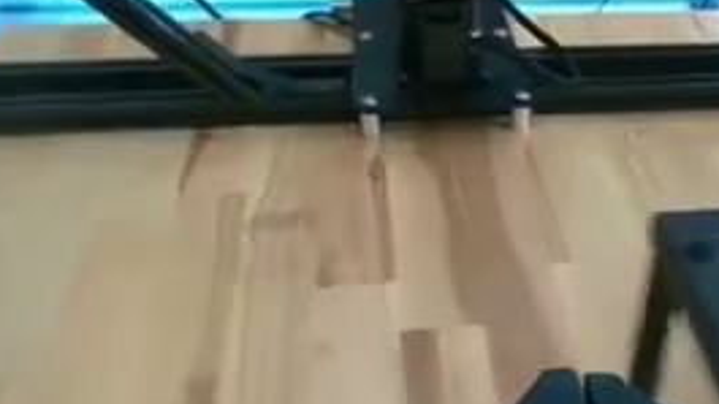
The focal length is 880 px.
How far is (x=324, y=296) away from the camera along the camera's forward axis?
1.630 feet

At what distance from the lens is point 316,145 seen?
0.635 meters

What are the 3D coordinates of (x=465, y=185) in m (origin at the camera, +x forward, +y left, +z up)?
(0.580, -0.071, 0.011)

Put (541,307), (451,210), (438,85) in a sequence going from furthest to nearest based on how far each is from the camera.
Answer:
(438,85) → (451,210) → (541,307)

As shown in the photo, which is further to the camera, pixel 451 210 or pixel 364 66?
pixel 364 66

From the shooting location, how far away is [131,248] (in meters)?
0.549

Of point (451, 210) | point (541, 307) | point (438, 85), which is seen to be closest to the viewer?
point (541, 307)

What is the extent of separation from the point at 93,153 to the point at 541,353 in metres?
0.355

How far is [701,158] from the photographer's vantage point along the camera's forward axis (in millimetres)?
592

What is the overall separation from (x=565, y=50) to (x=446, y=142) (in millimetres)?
154

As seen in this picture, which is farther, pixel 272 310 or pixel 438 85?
pixel 438 85

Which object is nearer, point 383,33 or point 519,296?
point 519,296

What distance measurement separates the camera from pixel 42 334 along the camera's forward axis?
1.605ft

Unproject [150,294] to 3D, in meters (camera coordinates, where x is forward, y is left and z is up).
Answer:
(0.511, 0.112, -0.052)

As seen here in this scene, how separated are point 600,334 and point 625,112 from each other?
0.257 metres

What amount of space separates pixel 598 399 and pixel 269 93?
0.583 m

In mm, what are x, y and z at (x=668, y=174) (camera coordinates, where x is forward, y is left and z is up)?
(578, -210, 19)

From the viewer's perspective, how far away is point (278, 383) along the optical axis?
0.443 metres

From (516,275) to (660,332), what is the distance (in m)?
0.179

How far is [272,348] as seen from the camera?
1.530 feet

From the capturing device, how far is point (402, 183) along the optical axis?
588mm

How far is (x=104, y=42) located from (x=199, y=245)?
294 mm

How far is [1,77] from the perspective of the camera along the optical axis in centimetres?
71.2
